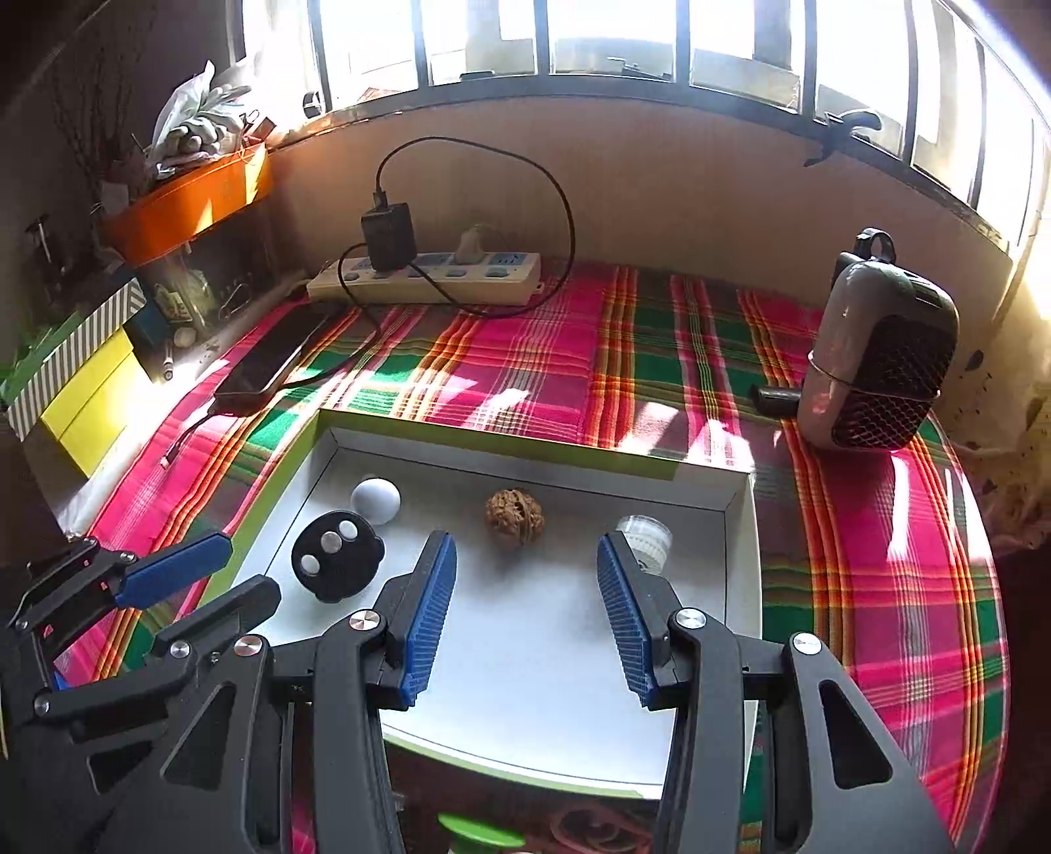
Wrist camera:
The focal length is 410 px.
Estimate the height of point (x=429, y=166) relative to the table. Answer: Roughly 11.9cm.
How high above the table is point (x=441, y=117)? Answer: Roughly 17.9cm.
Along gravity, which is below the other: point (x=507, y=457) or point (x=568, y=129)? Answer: Point (x=507, y=457).
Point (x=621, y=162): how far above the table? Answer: Roughly 12.2cm.
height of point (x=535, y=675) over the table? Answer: Roughly 0.0cm.
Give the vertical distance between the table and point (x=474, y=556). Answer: Roughly 0.0cm.
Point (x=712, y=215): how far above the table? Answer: Roughly 7.7cm.
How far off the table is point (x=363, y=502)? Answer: Roughly 2.2cm.
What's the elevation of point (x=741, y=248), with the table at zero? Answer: Roughly 4.6cm.
